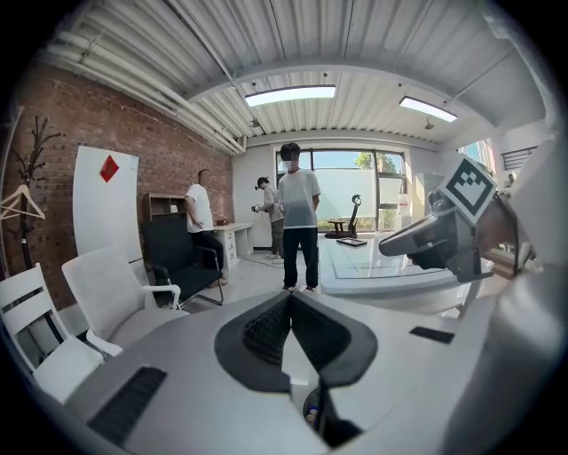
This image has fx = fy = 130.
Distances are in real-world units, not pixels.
direct distance the point at (x=289, y=111)–the point at (x=380, y=260): 290 centimetres
the point at (x=356, y=198)/the point at (x=177, y=219) farther from lens: the point at (x=356, y=198)
nearest pick (the point at (x=315, y=106), the point at (x=225, y=139)): the point at (x=315, y=106)
